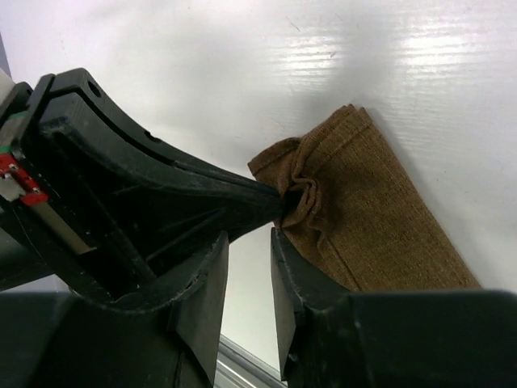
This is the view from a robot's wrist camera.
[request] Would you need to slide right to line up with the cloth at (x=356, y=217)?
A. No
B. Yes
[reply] B.
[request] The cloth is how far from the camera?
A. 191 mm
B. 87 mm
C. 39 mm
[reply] A.
